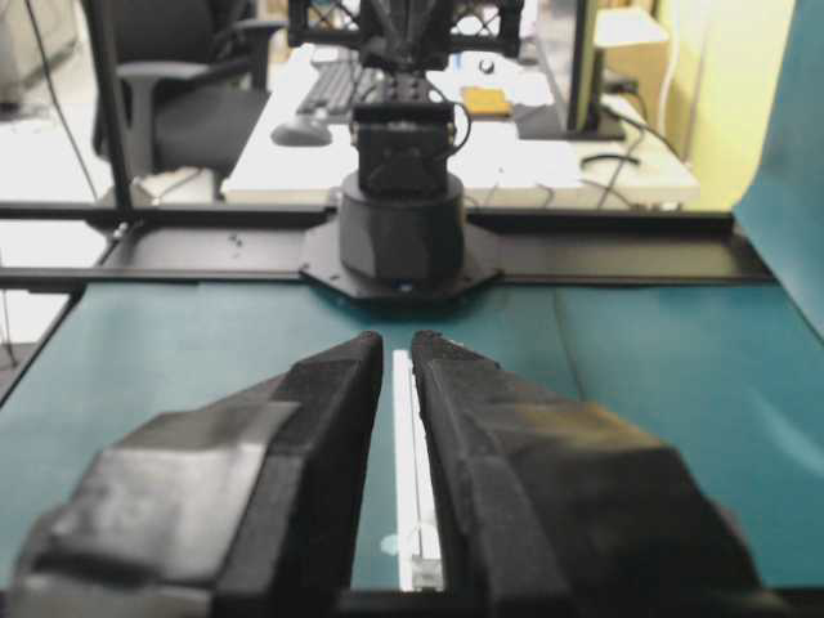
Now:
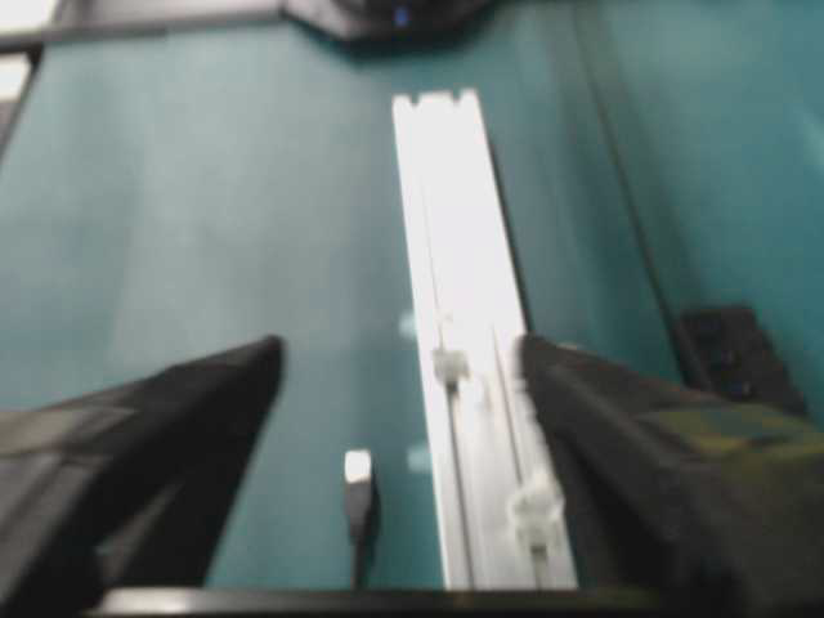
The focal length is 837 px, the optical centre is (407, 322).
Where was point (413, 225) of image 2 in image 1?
[403, 446]
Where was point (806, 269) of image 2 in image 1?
[766, 516]
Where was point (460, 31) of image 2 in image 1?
[455, 303]
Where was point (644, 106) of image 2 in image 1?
[615, 373]
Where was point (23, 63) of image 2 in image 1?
[65, 297]
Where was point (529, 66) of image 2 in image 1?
[514, 334]
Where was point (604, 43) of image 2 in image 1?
[580, 323]
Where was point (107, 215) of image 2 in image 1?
[118, 416]
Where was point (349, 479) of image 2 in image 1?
out of view
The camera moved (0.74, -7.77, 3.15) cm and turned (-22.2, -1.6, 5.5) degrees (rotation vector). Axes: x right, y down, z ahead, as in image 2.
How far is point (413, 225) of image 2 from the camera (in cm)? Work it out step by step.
Match in image 1: (403, 446)
Lens distortion: small
Without the rotation = (403, 446) rotated by (22.2, 1.6, -5.5) degrees = (423, 116)
Shift in y = 116 - 225 = -109 px
Pixels from centre = 116 - 322 = -206 px
Depth = (focal length × move down - pixels from centre × move ahead) / shift = (837 × (-7.77) - (-206) × 3.15) / (-109) = (-6503.49 - (-648.9)) / (-109) = -5854.59 / (-109) = 53.7 cm
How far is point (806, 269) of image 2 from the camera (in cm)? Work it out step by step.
Match in image 1: (766, 516)
Lens distortion: small
Without the rotation = (766, 516) rotated by (22.2, 1.6, -5.5) degrees = (793, 151)
Shift in y = 151 - 269 = -118 px
Pixels from centre = 151 - 322 = -171 px
Depth = (focal length × move down - pixels from centre × move ahead) / shift = (837 × (-7.77) - (-171) × 3.15) / (-118) = (-6503.49 - (-538.65)) / (-118) = -5964.84 / (-118) = 50.5 cm
